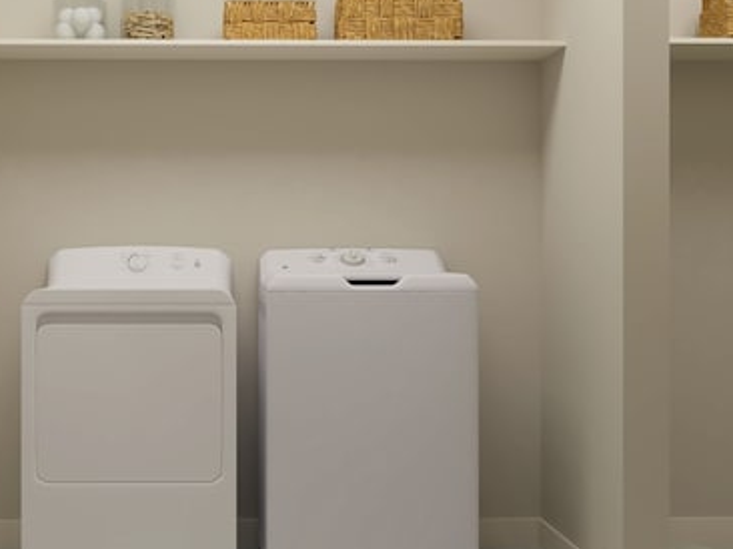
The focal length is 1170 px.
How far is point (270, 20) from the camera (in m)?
3.742
